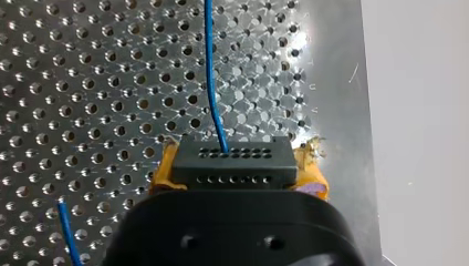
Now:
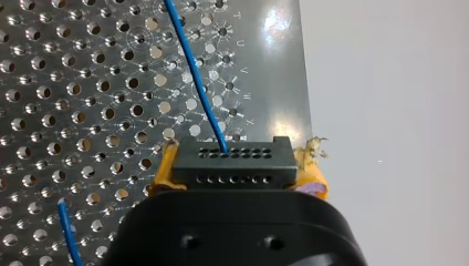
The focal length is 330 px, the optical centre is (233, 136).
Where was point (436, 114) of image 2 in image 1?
out of view
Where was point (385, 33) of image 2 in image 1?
[440, 77]
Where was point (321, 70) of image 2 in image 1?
[382, 109]
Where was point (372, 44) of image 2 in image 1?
[428, 87]
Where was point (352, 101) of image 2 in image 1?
[409, 137]
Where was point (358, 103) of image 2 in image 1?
[415, 139]
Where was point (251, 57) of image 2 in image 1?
[321, 98]
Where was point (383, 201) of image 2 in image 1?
[437, 230]
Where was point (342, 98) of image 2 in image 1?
[400, 134]
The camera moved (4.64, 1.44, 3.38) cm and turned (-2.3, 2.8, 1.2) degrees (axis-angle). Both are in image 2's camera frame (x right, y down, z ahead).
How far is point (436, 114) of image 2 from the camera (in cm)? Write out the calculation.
Match in image 1: out of view, so can't triangulate
Estimated depth ≈ 29.0 cm
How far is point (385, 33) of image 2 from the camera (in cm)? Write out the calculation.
Match in image 1: (440, 77)
Lens distortion: small
Corrected for the turn = (440, 77) rotated by (2.3, -2.8, -1.2) degrees = (418, 61)
Shift in x = 418 - 385 = 33 px
Pixels from centre = 418 - 233 = 185 px
Depth = (focal length × move right - pixels from centre × move ahead) / shift = (330 × 4.64 - 185 × 3.38) / 33 = (1531.2 - 625.3) / 33 = 905.9 / 33 = 27.5 cm
